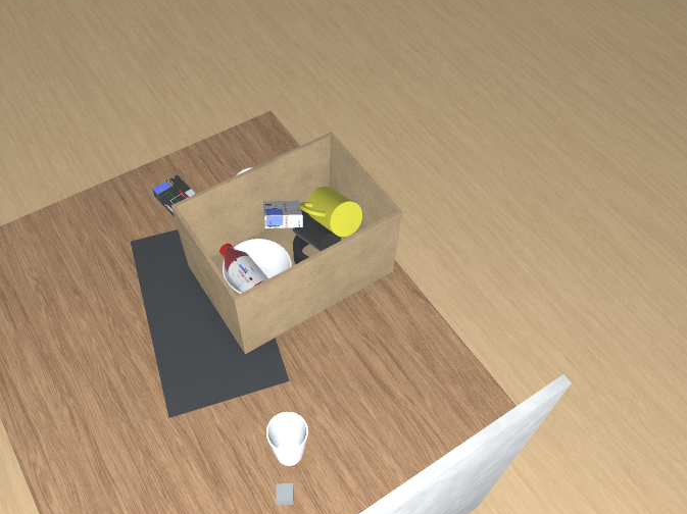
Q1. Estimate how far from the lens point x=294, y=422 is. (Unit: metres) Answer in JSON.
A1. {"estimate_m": 1.26}

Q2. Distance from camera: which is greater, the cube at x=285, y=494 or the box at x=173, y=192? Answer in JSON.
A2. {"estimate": "box"}

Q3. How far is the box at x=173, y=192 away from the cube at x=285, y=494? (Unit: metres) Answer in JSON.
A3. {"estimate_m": 0.76}

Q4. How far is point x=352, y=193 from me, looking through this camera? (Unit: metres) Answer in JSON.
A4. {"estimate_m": 1.52}

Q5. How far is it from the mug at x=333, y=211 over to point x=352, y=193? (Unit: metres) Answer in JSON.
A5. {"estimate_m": 0.18}

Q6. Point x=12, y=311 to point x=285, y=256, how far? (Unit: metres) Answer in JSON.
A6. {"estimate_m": 0.59}

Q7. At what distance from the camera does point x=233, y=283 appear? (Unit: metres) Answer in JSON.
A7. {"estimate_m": 1.49}

